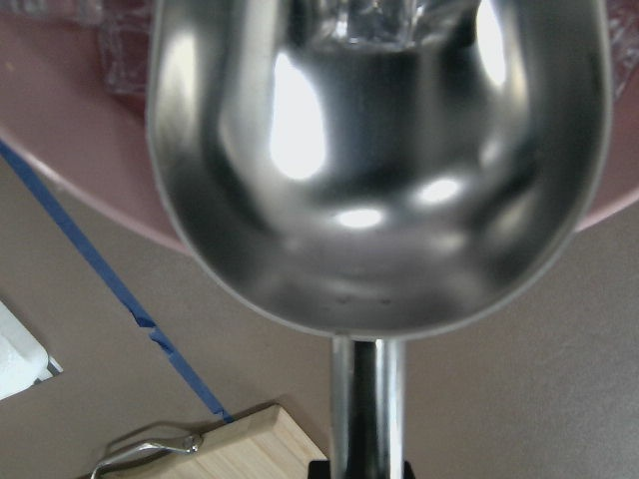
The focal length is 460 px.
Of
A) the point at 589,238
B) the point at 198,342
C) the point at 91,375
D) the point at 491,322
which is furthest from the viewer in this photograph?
the point at 91,375

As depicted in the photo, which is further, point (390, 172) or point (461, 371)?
point (461, 371)

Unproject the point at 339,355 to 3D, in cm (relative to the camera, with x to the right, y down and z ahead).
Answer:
(0.5, 2.9, 11.5)

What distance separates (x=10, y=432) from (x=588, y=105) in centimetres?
40.9

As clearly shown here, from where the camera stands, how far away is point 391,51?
0.133m

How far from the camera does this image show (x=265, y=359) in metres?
0.267

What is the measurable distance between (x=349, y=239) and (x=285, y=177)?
0.027 meters

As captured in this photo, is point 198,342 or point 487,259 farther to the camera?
point 198,342

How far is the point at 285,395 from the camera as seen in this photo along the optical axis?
10.92 inches

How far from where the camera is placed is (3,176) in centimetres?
23.6

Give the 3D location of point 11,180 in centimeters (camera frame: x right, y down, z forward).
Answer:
(-15.9, -3.0, 23.7)

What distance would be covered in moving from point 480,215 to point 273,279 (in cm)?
6.2

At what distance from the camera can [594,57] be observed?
0.429ft

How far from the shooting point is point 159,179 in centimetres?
13.4

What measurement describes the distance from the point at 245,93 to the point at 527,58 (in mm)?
82

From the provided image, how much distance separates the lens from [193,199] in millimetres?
135

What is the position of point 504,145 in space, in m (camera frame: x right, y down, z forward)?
(0.054, -0.027, 0.135)

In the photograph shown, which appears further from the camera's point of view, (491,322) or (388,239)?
(491,322)

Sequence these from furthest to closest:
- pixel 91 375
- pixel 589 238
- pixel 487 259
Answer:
1. pixel 91 375
2. pixel 589 238
3. pixel 487 259

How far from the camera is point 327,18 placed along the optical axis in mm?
132

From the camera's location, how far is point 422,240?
131 millimetres

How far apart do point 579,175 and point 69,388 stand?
0.317m
